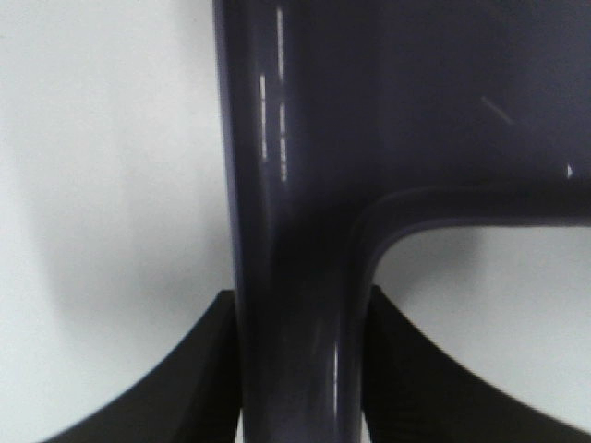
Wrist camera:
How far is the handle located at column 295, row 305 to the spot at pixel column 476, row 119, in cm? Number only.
6.6
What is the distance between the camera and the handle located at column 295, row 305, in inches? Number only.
4.8
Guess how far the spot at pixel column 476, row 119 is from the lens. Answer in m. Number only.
0.111
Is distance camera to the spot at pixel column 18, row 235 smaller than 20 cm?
yep
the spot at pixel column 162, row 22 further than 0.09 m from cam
yep
